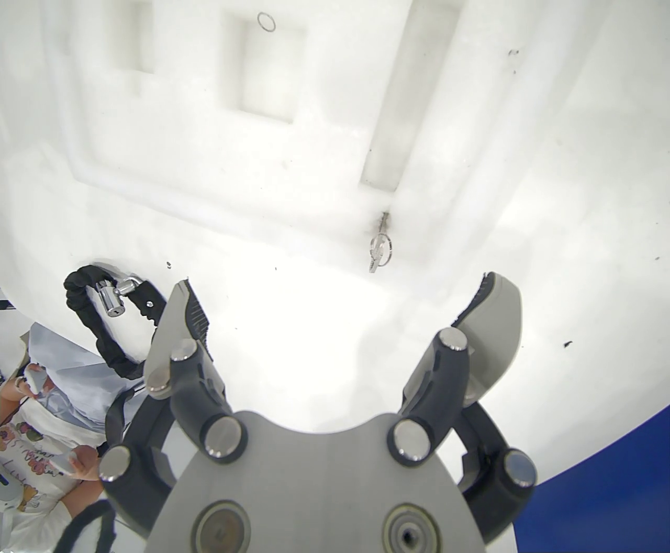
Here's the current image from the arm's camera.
Operator: how far the spot at pixel (x=434, y=498) from the spot at pixel (x=417, y=430)
Measure in cm.
Robot: 1.3 centimeters
Operator: Which of the spot at pixel (x=335, y=365) and the spot at pixel (x=434, y=498) is the camera farther from?
[a] the spot at pixel (x=335, y=365)
[b] the spot at pixel (x=434, y=498)
Robot: [a] the spot at pixel (x=335, y=365)
Operator: depth from camera for the spot at pixel (x=68, y=56)
[a] 54.5 centimeters
[b] 8.0 centimeters
[c] 15.2 centimeters
[d] 28.8 centimeters
Robot: [c] 15.2 centimeters
